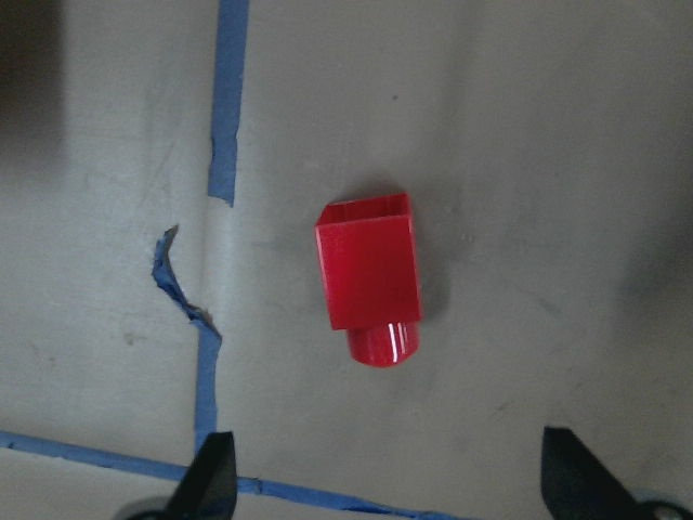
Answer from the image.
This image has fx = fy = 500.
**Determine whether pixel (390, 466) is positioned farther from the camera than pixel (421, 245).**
Yes

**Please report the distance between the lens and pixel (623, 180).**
Approx. 17.6 centimeters

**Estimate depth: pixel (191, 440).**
Approx. 23.0 centimeters

